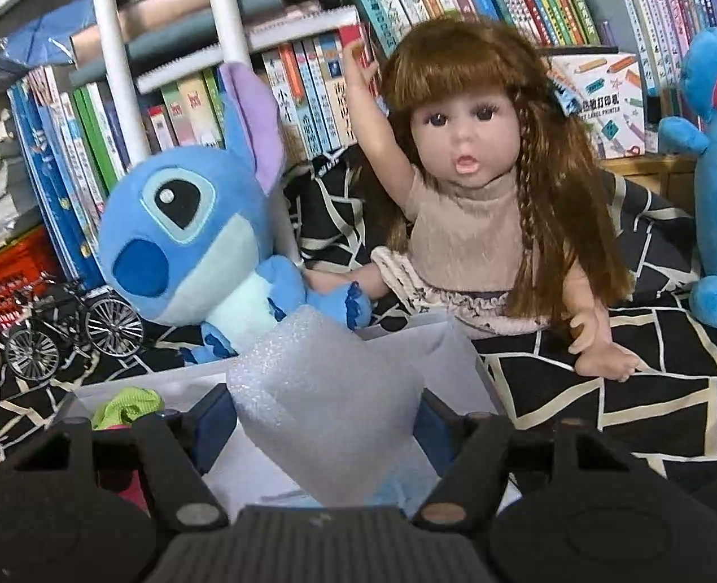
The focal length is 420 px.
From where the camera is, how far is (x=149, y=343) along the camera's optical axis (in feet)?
1.245

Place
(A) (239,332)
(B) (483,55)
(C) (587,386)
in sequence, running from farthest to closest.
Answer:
(A) (239,332) → (C) (587,386) → (B) (483,55)

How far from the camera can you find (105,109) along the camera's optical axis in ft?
1.049

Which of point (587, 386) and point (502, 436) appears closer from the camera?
point (502, 436)

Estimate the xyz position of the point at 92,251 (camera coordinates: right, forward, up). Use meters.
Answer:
(-0.270, 0.367, 0.042)

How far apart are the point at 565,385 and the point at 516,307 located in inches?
2.50

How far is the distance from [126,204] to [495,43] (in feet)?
0.826

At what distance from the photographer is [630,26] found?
0.892 ft

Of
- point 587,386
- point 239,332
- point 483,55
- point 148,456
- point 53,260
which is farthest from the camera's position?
point 53,260

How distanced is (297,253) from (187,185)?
0.405 ft

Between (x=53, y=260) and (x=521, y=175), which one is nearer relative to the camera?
(x=521, y=175)

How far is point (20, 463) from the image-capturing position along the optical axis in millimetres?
62

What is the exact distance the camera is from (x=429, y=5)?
0.320 meters

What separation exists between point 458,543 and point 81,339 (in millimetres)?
423

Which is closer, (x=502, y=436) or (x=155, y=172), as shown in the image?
(x=502, y=436)

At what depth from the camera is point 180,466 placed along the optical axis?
0.241 feet

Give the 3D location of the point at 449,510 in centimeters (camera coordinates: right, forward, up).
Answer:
(1.6, 6.4, -3.7)

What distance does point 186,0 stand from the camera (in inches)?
11.49

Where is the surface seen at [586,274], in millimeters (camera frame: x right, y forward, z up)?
(148, 244, 11)

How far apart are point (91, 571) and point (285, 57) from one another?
368 millimetres

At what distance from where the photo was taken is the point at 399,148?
258 millimetres

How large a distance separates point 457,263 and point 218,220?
161 mm

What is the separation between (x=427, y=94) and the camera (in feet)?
0.712
